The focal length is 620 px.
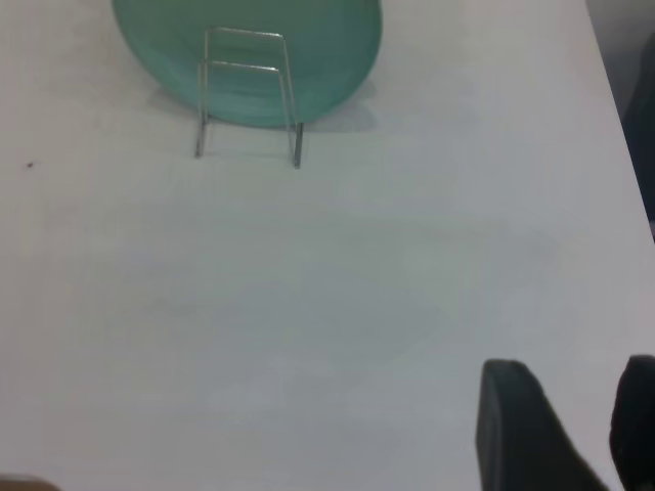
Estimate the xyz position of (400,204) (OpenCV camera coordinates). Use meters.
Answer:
(0.066, -0.039, 0.523)

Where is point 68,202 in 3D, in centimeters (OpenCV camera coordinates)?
(-20.4, -3.9, 50.2)

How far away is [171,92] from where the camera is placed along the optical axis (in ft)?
1.73

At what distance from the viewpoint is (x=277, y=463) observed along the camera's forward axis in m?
0.41

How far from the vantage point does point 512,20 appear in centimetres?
65.5

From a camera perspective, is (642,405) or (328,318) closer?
(642,405)

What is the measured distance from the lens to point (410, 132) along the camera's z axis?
1.857 ft

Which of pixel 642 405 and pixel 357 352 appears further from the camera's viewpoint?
pixel 357 352

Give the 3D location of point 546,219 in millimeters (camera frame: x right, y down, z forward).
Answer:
(187, -26, 525)

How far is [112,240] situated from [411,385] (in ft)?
0.83

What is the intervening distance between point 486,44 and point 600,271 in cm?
26.8

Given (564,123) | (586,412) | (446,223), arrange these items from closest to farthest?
(586,412) < (446,223) < (564,123)

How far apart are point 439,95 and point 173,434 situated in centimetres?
38.5

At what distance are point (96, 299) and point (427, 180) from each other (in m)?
0.28

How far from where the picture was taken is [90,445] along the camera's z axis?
0.41 metres

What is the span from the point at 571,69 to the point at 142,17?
41.0 cm

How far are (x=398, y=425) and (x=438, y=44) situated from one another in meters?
0.39

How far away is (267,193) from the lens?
1.705 ft

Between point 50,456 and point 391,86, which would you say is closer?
point 50,456

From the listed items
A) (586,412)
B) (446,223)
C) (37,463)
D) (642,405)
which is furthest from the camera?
(446,223)

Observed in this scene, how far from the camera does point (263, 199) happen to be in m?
0.52

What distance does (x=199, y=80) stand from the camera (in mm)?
523

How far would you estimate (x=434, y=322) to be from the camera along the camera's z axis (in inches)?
18.41
